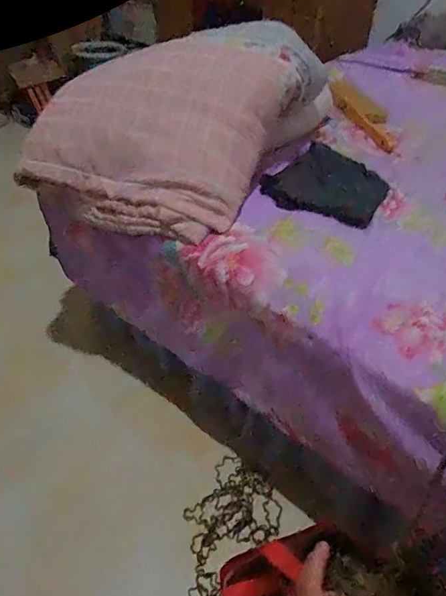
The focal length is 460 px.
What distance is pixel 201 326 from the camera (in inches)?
31.47

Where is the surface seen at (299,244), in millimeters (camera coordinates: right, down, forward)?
(118, -83, 714)

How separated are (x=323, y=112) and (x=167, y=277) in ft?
1.742

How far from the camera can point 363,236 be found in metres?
0.733

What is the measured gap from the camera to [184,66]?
762mm

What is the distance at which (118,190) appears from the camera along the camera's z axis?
2.546 feet

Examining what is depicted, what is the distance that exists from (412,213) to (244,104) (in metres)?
0.341

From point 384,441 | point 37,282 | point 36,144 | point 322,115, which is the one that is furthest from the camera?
point 37,282

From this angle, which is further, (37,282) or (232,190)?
(37,282)

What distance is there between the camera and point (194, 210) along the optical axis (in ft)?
2.415

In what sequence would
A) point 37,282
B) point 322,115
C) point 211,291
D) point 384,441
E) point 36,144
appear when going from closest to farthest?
point 384,441
point 211,291
point 36,144
point 322,115
point 37,282

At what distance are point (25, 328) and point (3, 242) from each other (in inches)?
10.63

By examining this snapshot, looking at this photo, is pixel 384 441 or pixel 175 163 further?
pixel 175 163

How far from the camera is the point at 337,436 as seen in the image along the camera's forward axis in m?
0.668

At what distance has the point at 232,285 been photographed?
69.3cm

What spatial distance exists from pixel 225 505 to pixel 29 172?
0.697 m

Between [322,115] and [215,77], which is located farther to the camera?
[322,115]

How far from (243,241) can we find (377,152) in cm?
43.7

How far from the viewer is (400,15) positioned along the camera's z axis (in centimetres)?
178.2

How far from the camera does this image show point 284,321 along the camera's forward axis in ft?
2.136

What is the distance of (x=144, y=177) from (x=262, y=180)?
20.0cm

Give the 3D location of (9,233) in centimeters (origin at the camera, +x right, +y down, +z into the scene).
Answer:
(-65.1, -19.6, 139.8)

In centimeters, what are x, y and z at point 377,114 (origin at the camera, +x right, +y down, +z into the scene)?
(35.4, -42.0, 105.2)
